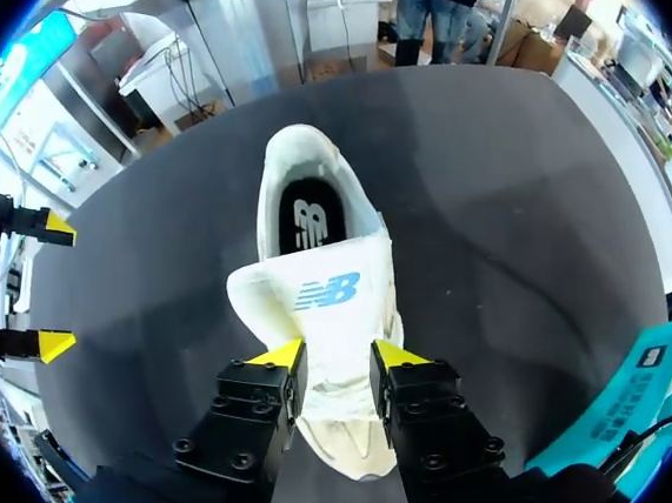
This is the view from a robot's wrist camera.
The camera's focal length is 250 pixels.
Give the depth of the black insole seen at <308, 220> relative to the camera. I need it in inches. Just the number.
8.7
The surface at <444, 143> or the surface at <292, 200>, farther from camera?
surface at <444, 143>
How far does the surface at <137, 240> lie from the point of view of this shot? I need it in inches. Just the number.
11.2
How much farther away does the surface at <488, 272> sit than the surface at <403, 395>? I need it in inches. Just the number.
6.5
